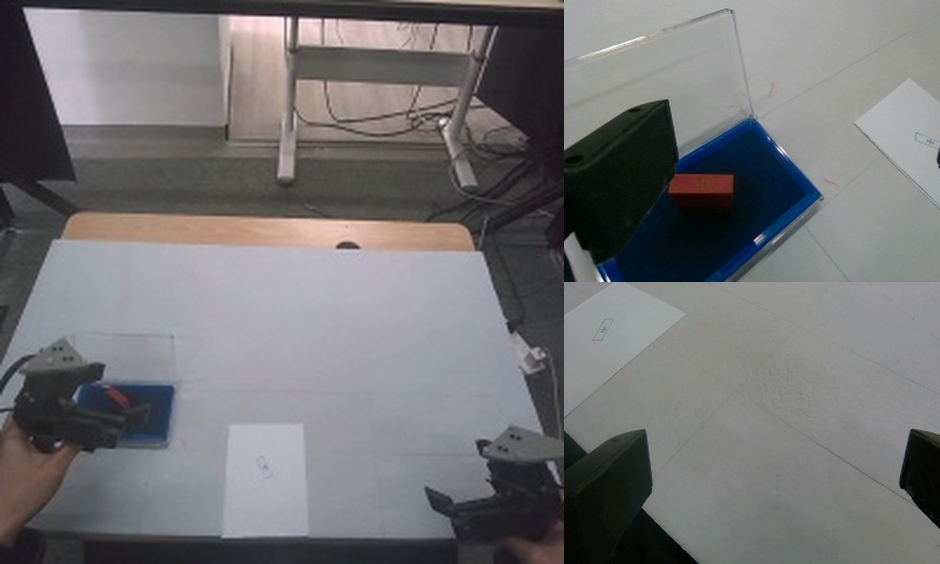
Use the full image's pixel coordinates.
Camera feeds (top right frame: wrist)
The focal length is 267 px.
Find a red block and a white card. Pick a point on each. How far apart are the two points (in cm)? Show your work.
Red block: pixel (700, 191), depth ≈ 13.9 cm
White card: pixel (922, 154), depth ≈ 24.9 cm
Gap in the image plane ≈ 17.2 cm
Depth gap = 24.9 − 13.9 = 11.0 cm
Distance = √(gap in the image plane² + depth gap²) = √(17.2² + 11.0²) = 20.4 cm
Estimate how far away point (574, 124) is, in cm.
19.9
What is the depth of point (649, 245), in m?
0.158
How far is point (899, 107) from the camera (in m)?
0.273
